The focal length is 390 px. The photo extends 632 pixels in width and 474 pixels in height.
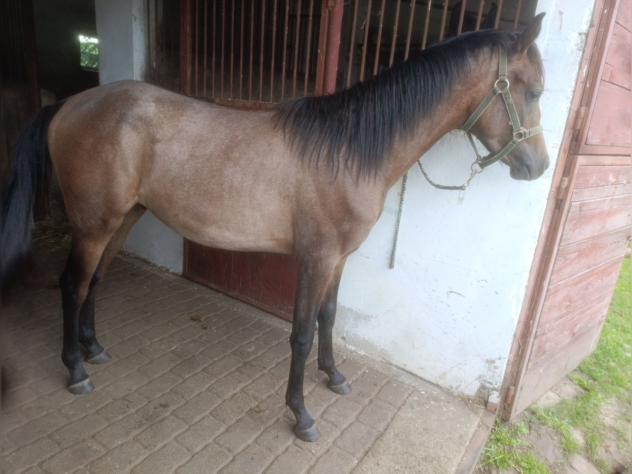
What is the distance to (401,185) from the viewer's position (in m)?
2.78

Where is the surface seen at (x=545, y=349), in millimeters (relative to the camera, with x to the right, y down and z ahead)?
(1605, 787, 2744)

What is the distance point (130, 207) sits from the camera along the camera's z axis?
2.46 metres

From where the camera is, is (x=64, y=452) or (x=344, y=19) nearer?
(x=64, y=452)

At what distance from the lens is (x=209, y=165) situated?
2.24m

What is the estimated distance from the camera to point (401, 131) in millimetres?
2160

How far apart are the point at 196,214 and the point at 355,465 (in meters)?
1.68

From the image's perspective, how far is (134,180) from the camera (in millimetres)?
2377

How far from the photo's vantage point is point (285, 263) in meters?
3.48

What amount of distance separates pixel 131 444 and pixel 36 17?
5872 mm

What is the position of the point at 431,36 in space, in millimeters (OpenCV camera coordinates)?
(1746, -3049, 5949)

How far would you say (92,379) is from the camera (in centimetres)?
262

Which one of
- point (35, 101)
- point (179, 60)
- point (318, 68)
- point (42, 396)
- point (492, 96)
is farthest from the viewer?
point (35, 101)

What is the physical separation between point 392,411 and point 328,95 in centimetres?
205

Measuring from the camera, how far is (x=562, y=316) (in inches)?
110

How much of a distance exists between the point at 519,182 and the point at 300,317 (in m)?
1.52

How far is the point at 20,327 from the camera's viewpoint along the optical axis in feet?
10.2

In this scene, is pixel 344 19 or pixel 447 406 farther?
pixel 344 19

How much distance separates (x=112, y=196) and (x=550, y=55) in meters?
2.63

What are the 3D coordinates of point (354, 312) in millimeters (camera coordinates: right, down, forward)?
(308, 609, 3160)

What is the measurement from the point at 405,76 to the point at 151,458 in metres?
2.42

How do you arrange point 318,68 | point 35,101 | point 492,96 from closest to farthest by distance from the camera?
point 492,96 < point 318,68 < point 35,101

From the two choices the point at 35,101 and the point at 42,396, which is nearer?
the point at 42,396
